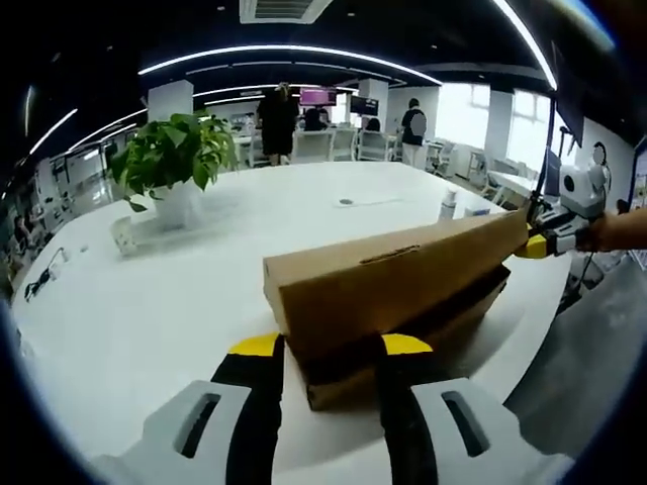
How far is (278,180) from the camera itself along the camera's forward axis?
31.67 inches

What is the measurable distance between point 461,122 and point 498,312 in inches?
228.42

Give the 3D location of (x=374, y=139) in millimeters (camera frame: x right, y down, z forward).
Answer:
(696, -1602, 3107)

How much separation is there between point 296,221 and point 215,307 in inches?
11.42

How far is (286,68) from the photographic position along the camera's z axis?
14.105 ft

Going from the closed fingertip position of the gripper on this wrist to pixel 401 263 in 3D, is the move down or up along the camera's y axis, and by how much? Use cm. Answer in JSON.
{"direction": "up", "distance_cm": 3.9}

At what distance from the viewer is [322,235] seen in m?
0.453

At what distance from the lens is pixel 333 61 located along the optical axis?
4.042 m

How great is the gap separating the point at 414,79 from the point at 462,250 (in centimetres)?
695.2

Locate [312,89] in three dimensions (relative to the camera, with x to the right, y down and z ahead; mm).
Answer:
(-292, -2427, 2815)

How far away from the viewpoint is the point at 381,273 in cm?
9.9

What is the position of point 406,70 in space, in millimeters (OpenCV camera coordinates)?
(1855, -4153, 3744)

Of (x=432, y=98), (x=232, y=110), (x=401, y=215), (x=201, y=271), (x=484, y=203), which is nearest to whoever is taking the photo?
(x=201, y=271)

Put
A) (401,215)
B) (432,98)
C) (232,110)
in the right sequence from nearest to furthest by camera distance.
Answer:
1. (401,215)
2. (432,98)
3. (232,110)

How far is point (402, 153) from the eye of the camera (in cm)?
358.3

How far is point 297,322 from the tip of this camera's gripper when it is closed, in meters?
0.040

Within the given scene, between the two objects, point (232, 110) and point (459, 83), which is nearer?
point (459, 83)

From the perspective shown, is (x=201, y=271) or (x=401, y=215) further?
(x=401, y=215)

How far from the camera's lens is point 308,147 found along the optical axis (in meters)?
2.050

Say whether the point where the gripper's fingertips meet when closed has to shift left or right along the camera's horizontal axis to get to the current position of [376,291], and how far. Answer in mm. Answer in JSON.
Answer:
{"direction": "right", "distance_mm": 25}

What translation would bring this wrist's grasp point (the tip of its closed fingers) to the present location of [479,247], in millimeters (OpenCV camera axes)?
(120, -45, 15)

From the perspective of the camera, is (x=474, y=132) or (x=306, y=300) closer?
(x=306, y=300)

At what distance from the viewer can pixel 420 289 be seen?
0.115 meters

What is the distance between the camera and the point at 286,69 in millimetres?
4353

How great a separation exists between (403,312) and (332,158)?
2440 mm

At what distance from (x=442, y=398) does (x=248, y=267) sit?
1.171 ft

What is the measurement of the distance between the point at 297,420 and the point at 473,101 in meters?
6.102
